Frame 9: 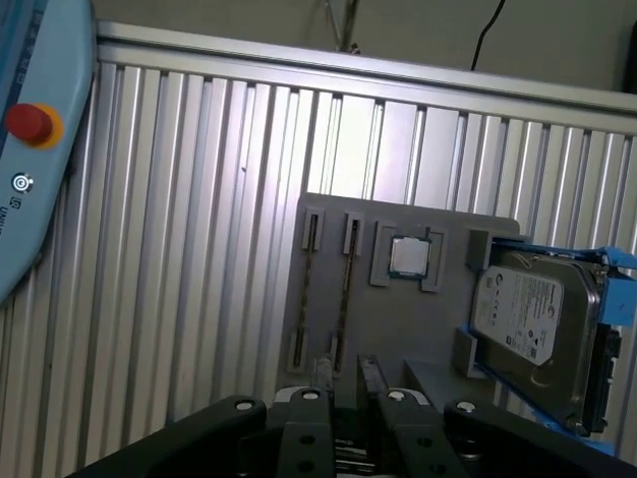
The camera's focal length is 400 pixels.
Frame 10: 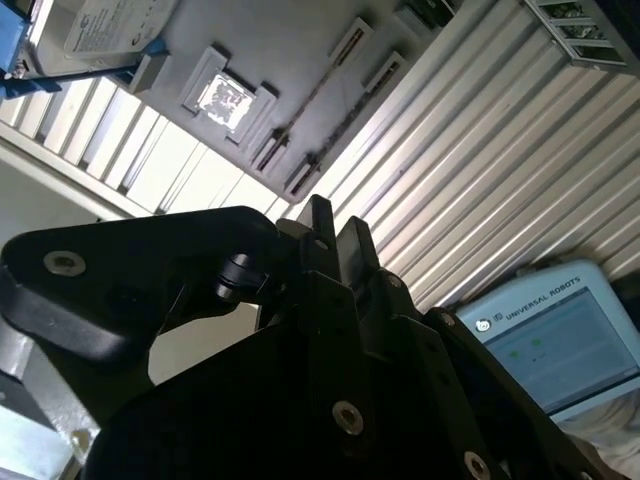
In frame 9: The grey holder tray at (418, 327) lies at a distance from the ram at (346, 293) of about 7.5 cm.
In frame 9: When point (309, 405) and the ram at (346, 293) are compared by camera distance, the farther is the ram at (346, 293).
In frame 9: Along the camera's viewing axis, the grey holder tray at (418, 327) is 37.1 cm out.
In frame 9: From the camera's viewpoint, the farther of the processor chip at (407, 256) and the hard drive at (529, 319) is the processor chip.
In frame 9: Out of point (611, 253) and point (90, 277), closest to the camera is point (611, 253).
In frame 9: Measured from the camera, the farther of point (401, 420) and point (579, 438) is point (579, 438).
